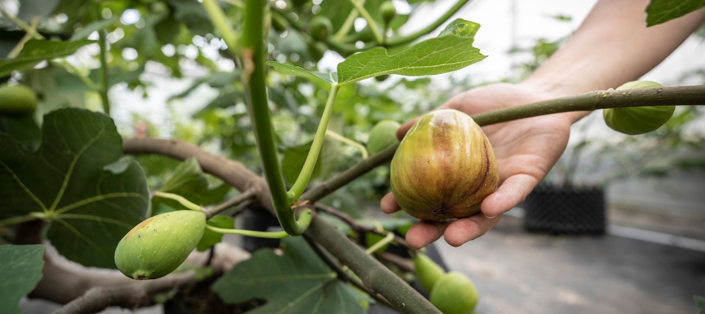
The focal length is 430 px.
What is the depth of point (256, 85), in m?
0.19
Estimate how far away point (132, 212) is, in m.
0.36
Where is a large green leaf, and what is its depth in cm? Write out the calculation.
Location: (416, 57)
Edge pixels: (338, 73), (472, 44)
Size in pixels = sqrt((472 - 338)^2 + (73 - 44)^2) = 137 px
True size ≈ 8.2 cm
Depth = focal length * true size / size in pixels = 430 * 8.2 / 137 = 25.7 cm
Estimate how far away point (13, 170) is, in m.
0.34
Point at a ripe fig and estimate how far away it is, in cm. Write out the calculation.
Location: (443, 167)
Edge pixels: (419, 218), (467, 116)
Size in pixels = sqrt((467 - 419)^2 + (218 - 116)^2) = 113 px
True size ≈ 7.8 cm
Depth = focal length * true size / size in pixels = 430 * 7.8 / 113 = 29.7 cm
